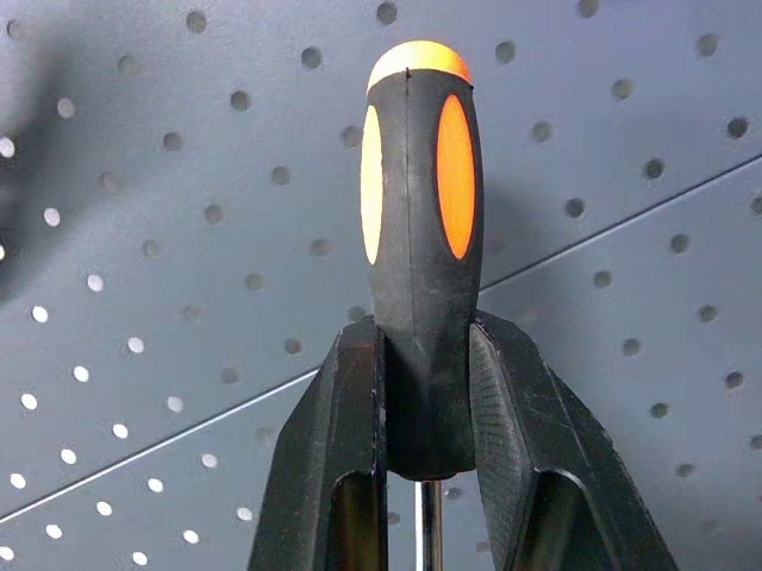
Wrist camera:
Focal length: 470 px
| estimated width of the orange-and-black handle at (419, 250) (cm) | 2.1 |
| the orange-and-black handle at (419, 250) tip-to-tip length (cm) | 8.3 |
